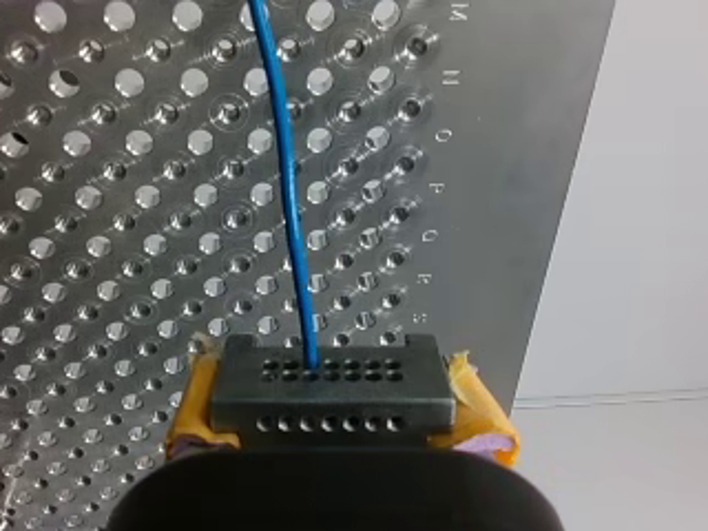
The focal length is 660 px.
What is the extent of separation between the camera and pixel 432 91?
0.223 metres

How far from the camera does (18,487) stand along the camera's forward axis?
0.306m

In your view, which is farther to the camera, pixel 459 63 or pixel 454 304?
pixel 454 304

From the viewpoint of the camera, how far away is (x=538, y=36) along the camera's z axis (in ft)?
0.713

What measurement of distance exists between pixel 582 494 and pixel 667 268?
0.394m

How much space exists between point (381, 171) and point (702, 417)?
49.09 inches

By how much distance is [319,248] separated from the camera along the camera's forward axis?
0.252 m

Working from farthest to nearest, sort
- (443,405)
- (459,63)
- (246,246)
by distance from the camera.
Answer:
1. (246,246)
2. (459,63)
3. (443,405)

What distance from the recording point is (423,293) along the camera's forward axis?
27.0 centimetres

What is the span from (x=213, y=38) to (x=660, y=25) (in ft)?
2.429

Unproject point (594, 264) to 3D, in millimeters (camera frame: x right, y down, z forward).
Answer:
(385, -1, 1097)

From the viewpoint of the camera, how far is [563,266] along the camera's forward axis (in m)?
1.088

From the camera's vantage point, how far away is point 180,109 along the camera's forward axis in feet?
0.708

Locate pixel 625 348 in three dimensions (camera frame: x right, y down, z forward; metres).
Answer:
(0.489, 0.151, 1.232)

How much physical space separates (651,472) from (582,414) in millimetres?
151

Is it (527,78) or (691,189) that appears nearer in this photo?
(527,78)

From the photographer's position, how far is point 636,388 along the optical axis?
1.291 m
